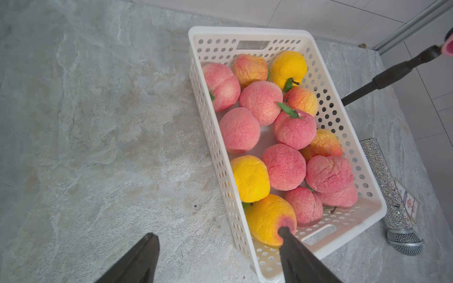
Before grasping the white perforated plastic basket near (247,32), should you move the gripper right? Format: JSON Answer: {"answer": true}
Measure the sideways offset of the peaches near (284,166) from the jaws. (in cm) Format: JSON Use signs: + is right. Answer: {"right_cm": 9.5}
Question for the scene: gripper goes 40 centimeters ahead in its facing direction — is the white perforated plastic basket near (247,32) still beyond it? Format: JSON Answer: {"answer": false}
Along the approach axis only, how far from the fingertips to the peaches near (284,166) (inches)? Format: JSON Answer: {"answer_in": 5.4}
